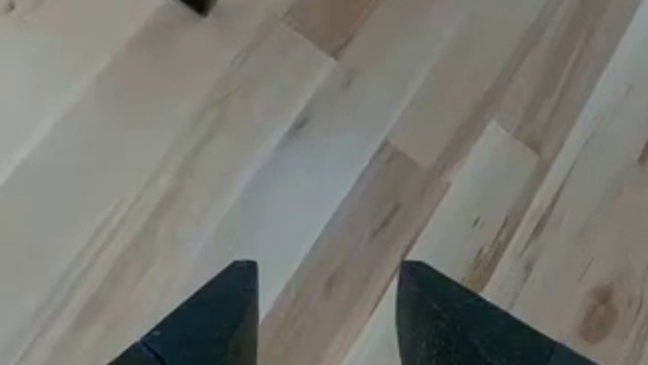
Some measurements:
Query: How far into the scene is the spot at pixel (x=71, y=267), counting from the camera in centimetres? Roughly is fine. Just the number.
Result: 29
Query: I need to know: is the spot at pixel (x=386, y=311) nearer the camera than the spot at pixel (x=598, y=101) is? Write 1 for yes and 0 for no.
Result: 1
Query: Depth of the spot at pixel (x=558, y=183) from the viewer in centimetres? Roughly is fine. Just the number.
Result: 38
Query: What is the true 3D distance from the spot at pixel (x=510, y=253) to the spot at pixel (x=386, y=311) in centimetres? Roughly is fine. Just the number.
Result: 8
